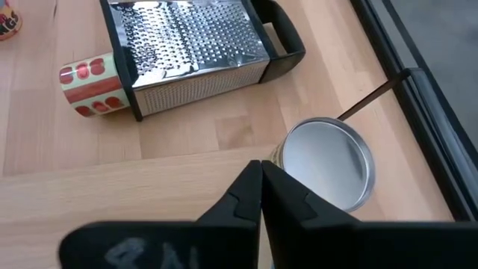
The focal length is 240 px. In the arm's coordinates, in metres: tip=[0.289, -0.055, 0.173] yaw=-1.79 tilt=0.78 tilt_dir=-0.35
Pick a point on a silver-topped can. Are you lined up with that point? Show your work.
Silver-topped can: pixel (328, 161)
Where the gripper would land if lowered vertically: (225, 214)
Offset right in the picture ≈ 0.058 m
Offset up in the picture ≈ 0.022 m
Picture right, in the arm's axes = (cos(yaw), sin(yaw)) = (cos(-1.79), sin(-1.79)) = (-0.217, -0.976)
Picture up, in the arm's axes = (-sin(yaw), cos(yaw)) = (0.976, -0.217)
Move = offset right · picture right + offset up · picture up = 0.058 · (-0.217, -0.976) + 0.022 · (0.976, -0.217) = (0.009, -0.061) m
New position = tip + move = (0.289, -0.055) + (0.009, -0.061) = (0.298, -0.116) m
Distance to move = √(0.009² + (-0.061)²) = 0.062 m
Lined up (within 0.02 m)? 0.062 ≥ 0.02, so no
